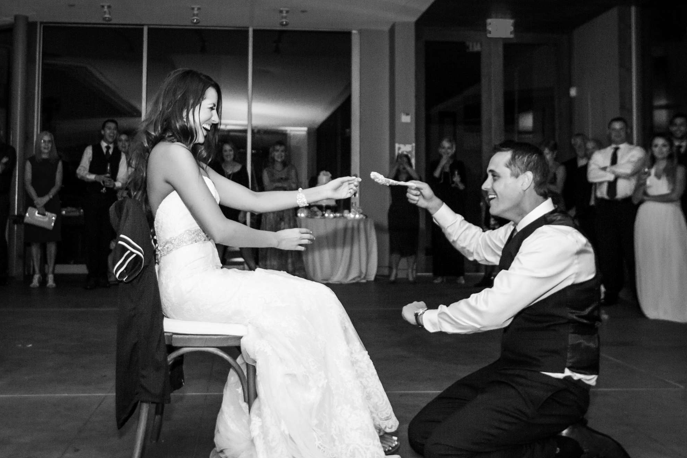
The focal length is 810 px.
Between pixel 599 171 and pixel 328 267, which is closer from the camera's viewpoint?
pixel 599 171

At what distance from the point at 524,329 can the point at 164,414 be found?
154cm

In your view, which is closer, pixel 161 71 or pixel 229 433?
pixel 229 433

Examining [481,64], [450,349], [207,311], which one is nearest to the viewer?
[207,311]

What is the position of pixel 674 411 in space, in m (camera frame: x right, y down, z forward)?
(1.35, 0.75, 3.33)

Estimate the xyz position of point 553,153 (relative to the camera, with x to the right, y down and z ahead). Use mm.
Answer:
(2077, -747, 8104)

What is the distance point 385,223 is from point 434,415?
739 centimetres

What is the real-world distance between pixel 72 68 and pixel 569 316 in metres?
8.79

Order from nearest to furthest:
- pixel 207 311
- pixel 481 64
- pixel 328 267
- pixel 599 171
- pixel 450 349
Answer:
pixel 207 311 < pixel 450 349 < pixel 599 171 < pixel 328 267 < pixel 481 64

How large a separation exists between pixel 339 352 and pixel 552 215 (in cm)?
83

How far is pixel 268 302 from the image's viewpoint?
8.08ft

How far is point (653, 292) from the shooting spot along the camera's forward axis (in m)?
6.12

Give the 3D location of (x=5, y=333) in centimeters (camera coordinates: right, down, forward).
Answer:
(-220, 68, 518)

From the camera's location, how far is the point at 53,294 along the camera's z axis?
7.53 meters

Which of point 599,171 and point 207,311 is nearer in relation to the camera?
point 207,311

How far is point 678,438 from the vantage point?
295 cm

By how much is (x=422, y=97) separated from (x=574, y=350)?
8201 millimetres

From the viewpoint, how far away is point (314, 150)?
1051 centimetres

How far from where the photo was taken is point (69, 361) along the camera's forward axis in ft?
14.1

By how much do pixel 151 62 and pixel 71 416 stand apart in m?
7.66

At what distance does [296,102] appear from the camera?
10.5 metres

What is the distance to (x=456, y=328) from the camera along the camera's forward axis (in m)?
2.52

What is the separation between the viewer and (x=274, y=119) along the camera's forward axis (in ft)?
34.3
